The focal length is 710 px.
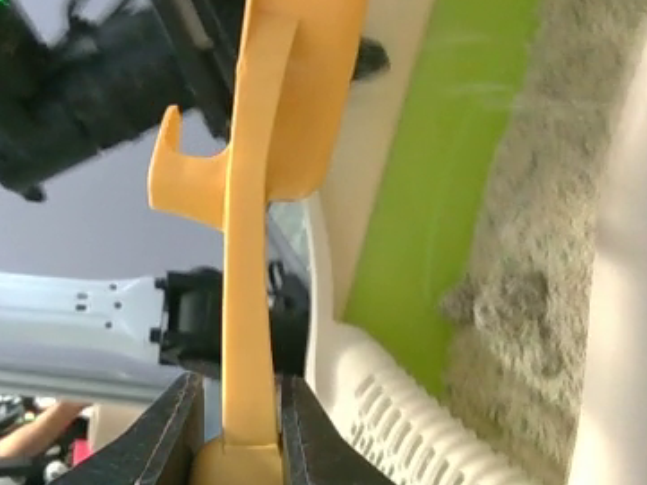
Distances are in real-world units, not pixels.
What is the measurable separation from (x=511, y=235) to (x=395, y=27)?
13.0 centimetres

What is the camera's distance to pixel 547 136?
1.287 feet

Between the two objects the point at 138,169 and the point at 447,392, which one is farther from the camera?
the point at 138,169

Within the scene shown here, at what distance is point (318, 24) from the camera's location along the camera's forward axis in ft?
0.60

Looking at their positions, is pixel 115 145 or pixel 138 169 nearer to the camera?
pixel 115 145

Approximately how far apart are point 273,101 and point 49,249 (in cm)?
76.8

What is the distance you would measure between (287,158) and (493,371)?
0.828ft

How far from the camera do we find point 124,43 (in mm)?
334

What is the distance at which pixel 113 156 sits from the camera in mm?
835

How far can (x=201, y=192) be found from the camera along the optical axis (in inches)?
6.95

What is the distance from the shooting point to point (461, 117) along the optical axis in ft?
1.26

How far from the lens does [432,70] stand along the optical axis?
0.37 meters

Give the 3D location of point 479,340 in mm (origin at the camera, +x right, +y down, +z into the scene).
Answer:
(89, 57, 407)

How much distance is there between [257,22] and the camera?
0.18 meters

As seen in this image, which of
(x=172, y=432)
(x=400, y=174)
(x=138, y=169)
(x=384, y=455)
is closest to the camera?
(x=172, y=432)

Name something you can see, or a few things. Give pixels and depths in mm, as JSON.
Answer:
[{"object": "scoop", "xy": [273, 110], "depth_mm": 170}]

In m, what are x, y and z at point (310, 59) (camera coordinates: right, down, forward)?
(-0.003, -0.046, 0.182)

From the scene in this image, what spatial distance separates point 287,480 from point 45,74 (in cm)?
28.4
